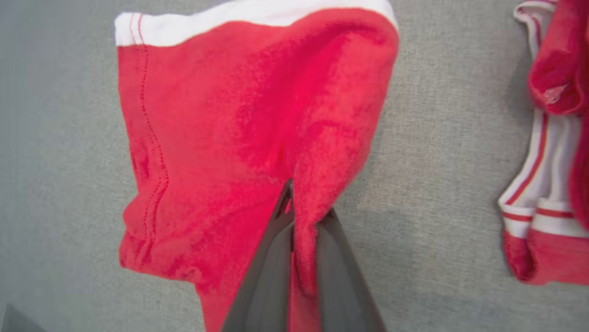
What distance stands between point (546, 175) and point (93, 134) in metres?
0.352

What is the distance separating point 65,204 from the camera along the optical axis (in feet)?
0.702

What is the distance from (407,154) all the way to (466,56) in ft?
0.268

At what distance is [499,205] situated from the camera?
0.132 metres

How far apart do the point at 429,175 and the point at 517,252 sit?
0.061 metres

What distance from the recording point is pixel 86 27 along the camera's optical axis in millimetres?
260

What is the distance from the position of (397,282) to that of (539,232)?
7.8 centimetres

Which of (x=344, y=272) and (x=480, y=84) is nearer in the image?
(x=344, y=272)

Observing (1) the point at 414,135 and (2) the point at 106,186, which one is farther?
(2) the point at 106,186

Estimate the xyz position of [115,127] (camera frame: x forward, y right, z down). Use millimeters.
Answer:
(211, -169, -35)

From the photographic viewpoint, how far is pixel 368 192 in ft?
0.489

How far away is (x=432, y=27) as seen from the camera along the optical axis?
164mm

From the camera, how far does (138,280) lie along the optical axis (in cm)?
18.2

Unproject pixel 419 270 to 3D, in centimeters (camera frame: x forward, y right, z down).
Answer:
(13.5, 7.5, 6.4)

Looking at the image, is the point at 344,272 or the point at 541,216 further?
the point at 541,216

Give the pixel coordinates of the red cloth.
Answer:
(221, 128)

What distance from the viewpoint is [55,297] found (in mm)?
209

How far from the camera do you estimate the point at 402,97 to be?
0.513ft
